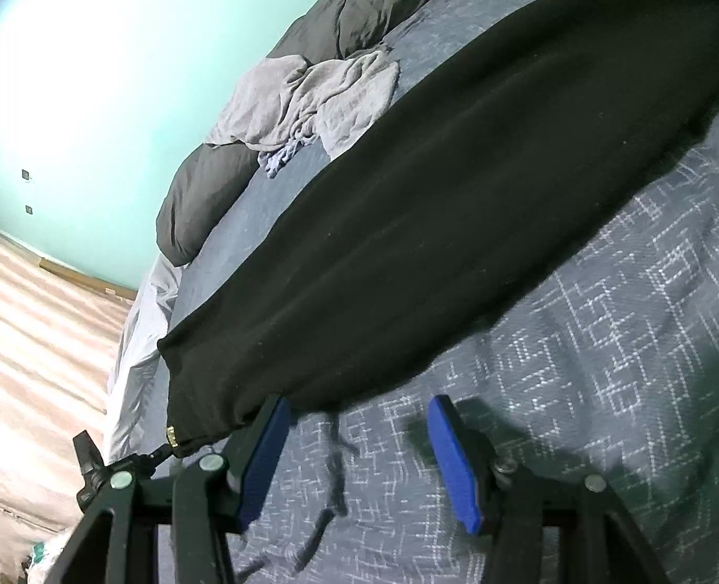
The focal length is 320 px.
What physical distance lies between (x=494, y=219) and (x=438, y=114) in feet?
0.343

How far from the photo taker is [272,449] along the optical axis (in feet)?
0.318

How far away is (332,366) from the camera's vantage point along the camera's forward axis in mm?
178

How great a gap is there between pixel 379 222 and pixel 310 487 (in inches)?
6.61

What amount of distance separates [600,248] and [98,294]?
7.398 feet

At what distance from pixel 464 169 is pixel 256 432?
15.7cm

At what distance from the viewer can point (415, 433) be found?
139 millimetres

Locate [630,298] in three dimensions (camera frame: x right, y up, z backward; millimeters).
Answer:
(98, 0, -85)

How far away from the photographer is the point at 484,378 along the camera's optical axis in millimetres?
123

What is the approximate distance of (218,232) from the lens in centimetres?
87.1

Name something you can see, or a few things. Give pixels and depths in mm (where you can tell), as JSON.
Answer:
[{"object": "crumpled grey cloth", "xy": [308, 104], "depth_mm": 527}, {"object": "loose dark cord", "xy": [331, 489]}]

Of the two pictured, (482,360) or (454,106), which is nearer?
(482,360)

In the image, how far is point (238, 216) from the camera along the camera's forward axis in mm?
730

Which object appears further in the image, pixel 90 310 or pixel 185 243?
pixel 90 310

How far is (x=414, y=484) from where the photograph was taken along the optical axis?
0.127 m

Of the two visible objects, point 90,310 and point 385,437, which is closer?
point 385,437

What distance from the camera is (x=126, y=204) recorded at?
1.204 m

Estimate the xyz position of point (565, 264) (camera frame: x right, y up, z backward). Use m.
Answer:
(0.083, 0.013, -0.110)
